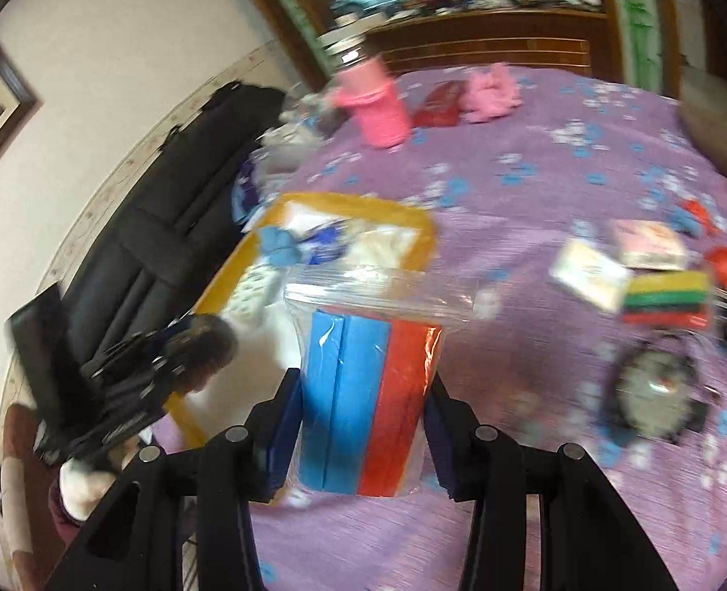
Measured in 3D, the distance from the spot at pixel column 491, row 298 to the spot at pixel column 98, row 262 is 124.9 centimeters.
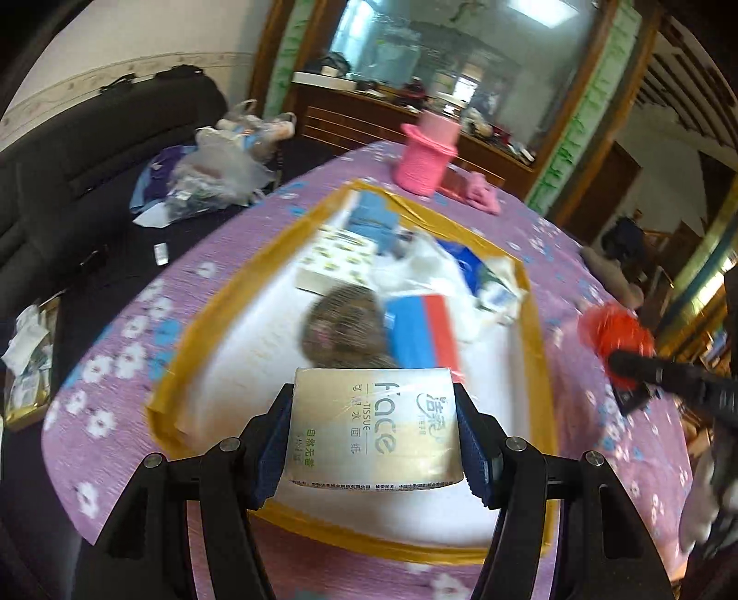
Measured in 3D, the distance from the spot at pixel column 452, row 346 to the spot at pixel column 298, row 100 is 140.0 centimeters.
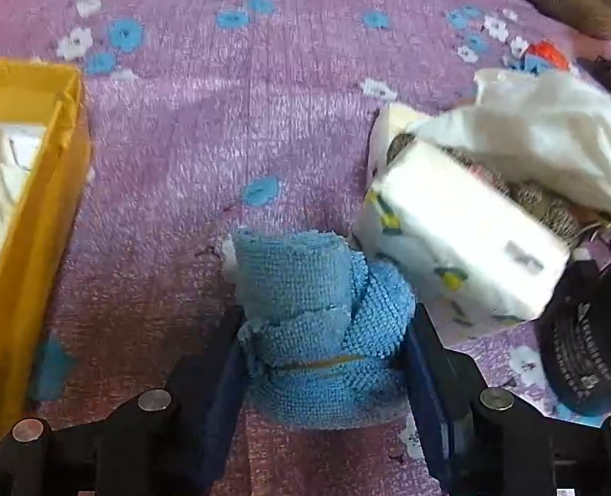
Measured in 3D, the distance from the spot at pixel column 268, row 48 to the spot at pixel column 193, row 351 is 17.5 centimeters.
